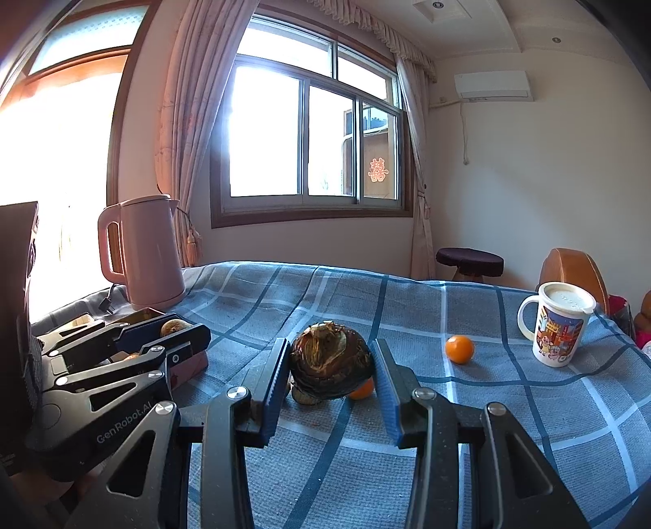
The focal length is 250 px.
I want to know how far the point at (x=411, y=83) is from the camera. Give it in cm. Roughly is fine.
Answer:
168 cm
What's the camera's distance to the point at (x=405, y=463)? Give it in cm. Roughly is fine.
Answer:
15 cm
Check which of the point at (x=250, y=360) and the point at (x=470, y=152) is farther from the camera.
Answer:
The point at (x=470, y=152)
